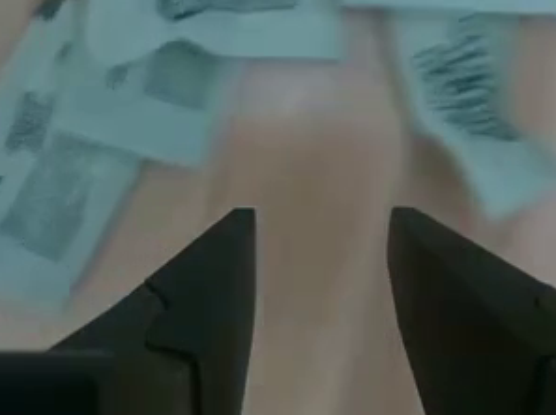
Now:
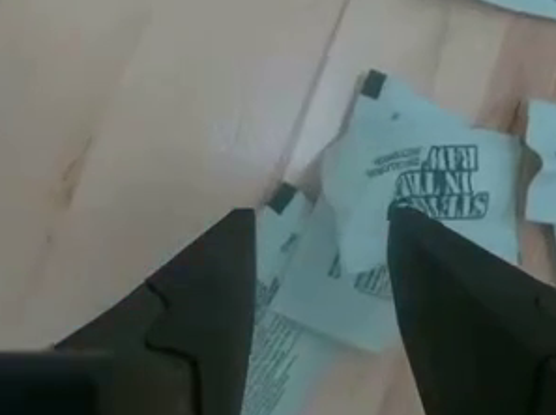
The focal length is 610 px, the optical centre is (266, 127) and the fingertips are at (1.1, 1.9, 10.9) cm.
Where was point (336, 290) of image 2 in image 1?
[126, 102]
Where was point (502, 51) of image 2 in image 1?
out of view
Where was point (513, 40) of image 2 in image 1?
out of view
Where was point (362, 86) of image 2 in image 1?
out of view
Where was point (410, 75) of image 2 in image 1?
out of view
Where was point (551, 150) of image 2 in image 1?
out of view
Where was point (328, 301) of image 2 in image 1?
[120, 115]
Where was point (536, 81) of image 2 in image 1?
out of view
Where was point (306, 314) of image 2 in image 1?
[97, 132]
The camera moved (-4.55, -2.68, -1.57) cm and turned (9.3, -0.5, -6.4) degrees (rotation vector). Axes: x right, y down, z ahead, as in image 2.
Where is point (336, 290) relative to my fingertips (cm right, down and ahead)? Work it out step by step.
Match in image 1: (126, 102)
Lens distortion: small
Corrected for the turn = (126, 102) rotated by (-9.3, 0.5, 6.4) degrees = (129, 186)
Parallax in x = 129 − 336 = -207 px
Pixels from centre = 129 − 266 = -137 px
Depth = (focal length × move right − pixels from centre × move ahead) ÷ parallax = (610 × (-4.55) − (-137) × (-1.57)) ÷ (-207) = (-2775.5 − 215.09) ÷ (-207) = -2990.59 ÷ (-207) = 14.4 cm
Right of the camera = (x − centre x) × depth ÷ focal length = (336 − 266) × 14.4 ÷ 610 = 1.7 cm
Down from the camera = (y − centre y) × depth ÷ focal length = (290 − 127) × 14.4 ÷ 610 = 3.8 cm
From the fingertips = (right, down, depth) − fingertips = (1.7, 3.8, 14.4) − (1.1, 1.9, 10.9) = (0.6, 1.9, 3.5) cm
Would the fingertips close on that exact spot? no
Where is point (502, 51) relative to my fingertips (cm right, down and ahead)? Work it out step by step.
Match in image 1: out of view, so can't triangulate
Depth ≈ 16.1 cm
Right of the camera = (x − centre x) × depth ÷ focal length = (502 − 266) × 16.1 ÷ 610 = 6.2 cm
Down from the camera = (y − centre y) × depth ÷ focal length = (51 − 127) × 16.1 ÷ 610 = -2.0 cm
From the fingertips = (right, down, depth) − fingertips = (6.2, -2.0, 16.1) − (1.1, 1.9, 10.9) = (5.1, -3.9, 5.2) cm
Would the fingertips close on that exact spot? no
